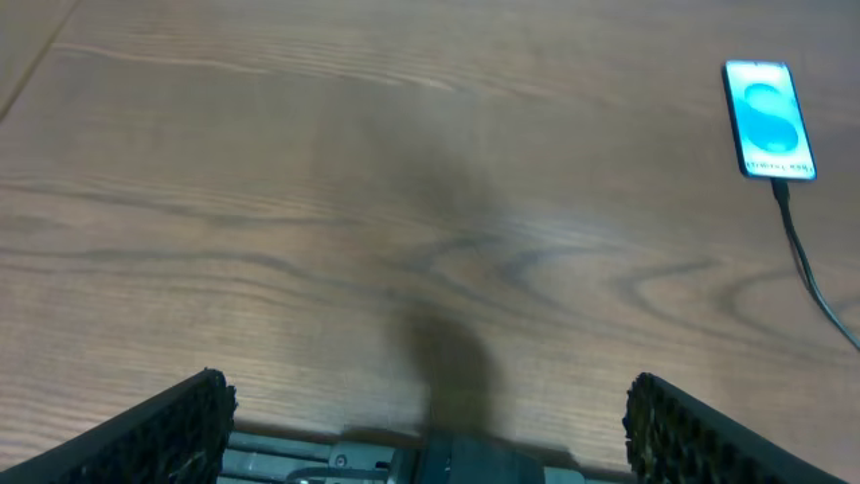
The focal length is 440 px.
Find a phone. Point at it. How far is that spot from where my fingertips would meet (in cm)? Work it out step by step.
Where the fingertips would meet: at (429, 397), depth ~ 9.5 cm
Phone: at (771, 140), depth ~ 47.0 cm
Ahead = object depth - fingertip depth = 47.0 - 9.5 = 37.5 cm
Right of the fingertips ~ 37.0 cm
Down from the fingertips ~ -14.5 cm
Total distance = sqrt(ahead**2 + right**2 + down**2) = sqrt(37.5**2 + 37.0**2 + (-14.5)**2) = 54.6 cm
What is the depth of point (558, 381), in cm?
38.7
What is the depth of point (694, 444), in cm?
7.3
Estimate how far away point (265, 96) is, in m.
0.510
